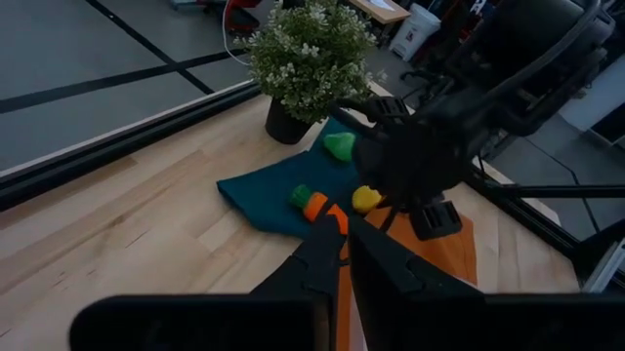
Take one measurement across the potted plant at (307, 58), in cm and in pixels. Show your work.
Actual span ~ 15.5 cm
Opposite edges: (261, 89), (363, 23)
Span in the image = sqrt((363 - 261)**2 + (89 - 23)**2) = 121 px
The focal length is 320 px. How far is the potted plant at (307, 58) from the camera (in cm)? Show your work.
Distance from the camera = focal length * actual span / span in the image = 320 * 15.5 / 121 = 41.0 cm
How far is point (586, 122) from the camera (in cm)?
486.1
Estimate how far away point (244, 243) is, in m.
0.360
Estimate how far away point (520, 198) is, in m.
0.718
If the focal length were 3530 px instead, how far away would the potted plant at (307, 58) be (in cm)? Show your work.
Distance from the camera = focal length * actual span / span in the image = 3530 * 15.5 / 121 = 452.2 cm
